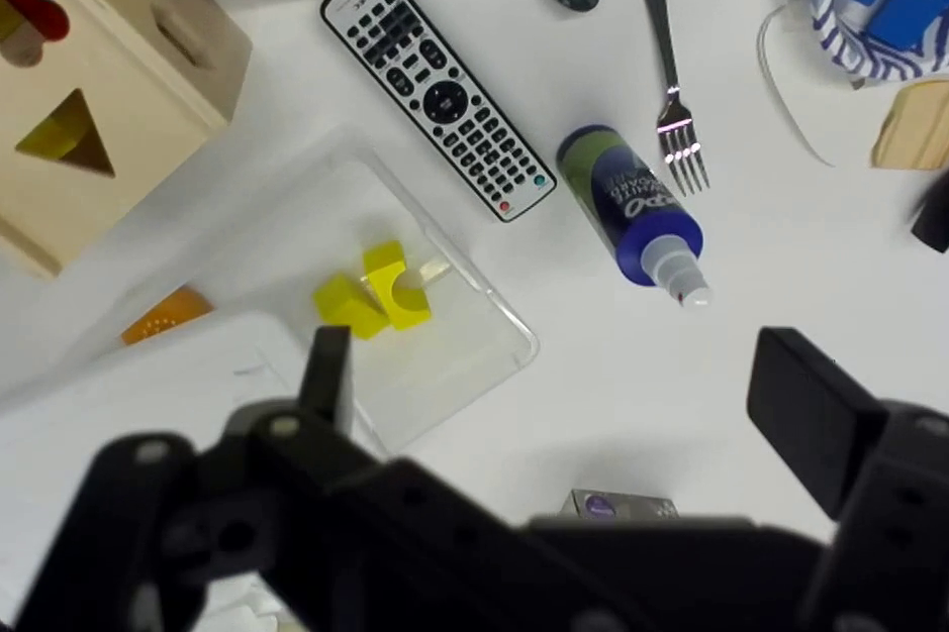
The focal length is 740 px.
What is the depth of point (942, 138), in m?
0.57
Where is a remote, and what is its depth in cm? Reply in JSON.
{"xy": [437, 91], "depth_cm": 48.9}
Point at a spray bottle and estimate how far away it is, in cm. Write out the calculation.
Location: (633, 207)
Edge pixels: (605, 245), (669, 190)
Size in pixels = √((669 - 605)² + (245 - 190)²) = 84 px
True size ≈ 4.9 cm
Distance from the camera = focal length × true size / size in pixels = 740 × 4.9 / 84 = 43.2 cm
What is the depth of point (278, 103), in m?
0.51
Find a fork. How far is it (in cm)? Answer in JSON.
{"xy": [672, 96], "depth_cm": 52.7}
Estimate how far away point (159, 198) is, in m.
0.53
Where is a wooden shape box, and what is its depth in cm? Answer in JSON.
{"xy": [19, 108], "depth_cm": 35.8}
